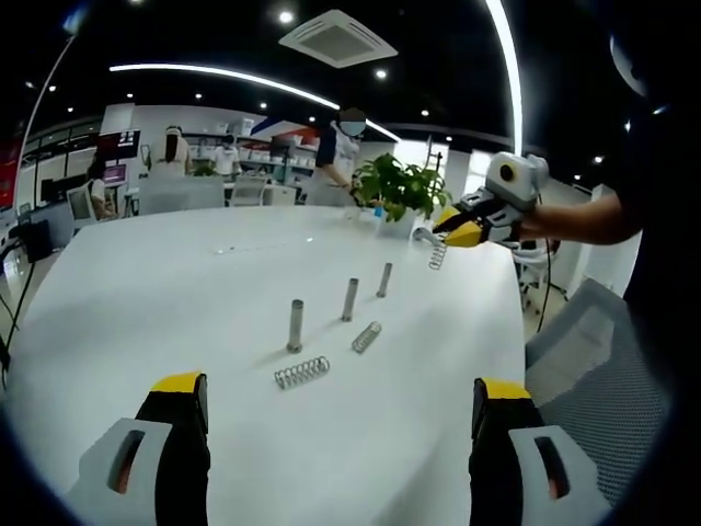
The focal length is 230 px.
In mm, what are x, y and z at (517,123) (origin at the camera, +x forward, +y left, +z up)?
(2264, -2622, 2277)

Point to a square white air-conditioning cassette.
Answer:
(338,38)

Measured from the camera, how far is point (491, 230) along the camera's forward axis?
0.777 ft

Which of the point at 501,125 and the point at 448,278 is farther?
the point at 501,125

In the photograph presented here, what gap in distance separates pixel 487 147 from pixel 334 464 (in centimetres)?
558.4

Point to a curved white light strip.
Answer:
[221, 71]

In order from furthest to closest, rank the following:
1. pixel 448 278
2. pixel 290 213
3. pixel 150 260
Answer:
1. pixel 290 213
2. pixel 448 278
3. pixel 150 260

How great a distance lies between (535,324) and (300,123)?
5818 mm

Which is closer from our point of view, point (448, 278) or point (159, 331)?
point (159, 331)

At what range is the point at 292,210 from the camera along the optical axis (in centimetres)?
112.2

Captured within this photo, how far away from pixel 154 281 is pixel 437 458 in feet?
1.42

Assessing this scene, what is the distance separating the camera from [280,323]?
0.27 metres

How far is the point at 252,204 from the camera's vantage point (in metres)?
2.70

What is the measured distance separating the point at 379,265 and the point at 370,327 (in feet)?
0.88

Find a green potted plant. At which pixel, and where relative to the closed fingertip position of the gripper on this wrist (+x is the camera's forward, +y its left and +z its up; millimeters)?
[399, 185], offset (724, -199, 391)

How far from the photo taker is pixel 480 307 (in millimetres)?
403

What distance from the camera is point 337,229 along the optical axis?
0.83m

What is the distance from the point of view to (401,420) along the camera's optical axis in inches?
6.44

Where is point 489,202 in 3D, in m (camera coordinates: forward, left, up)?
(0.267, -0.197, 0.096)

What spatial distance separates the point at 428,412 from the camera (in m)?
0.17
